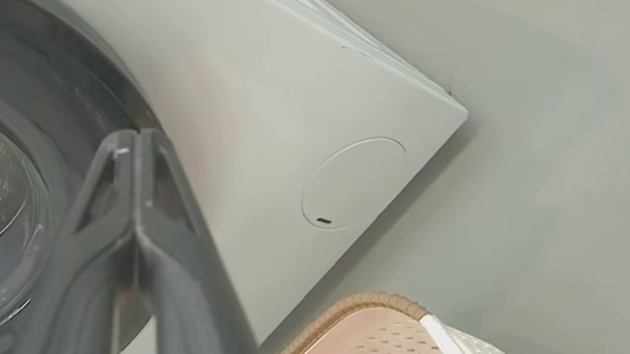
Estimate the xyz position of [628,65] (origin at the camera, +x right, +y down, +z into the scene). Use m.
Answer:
(0.256, -0.096, 0.539)

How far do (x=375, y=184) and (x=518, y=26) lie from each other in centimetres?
21.6

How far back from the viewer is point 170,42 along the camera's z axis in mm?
394

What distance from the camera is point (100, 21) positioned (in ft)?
1.173

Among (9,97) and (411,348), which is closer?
(9,97)

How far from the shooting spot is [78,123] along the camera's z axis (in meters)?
0.347

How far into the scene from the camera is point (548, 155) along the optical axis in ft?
1.839

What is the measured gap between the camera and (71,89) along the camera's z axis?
329 mm

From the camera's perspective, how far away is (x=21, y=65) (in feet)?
0.999

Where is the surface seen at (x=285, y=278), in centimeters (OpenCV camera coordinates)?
(-3.3, 10.8, 62.0)

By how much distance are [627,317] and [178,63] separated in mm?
380

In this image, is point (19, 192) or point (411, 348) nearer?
point (19, 192)

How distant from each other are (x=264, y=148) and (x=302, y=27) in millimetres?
112

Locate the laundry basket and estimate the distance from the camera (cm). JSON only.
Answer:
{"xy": [375, 347], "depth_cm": 52.3}

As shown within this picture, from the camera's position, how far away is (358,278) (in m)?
0.658

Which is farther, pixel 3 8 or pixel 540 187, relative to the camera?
pixel 540 187

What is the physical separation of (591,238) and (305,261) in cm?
25.1

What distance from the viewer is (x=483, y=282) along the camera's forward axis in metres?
0.564
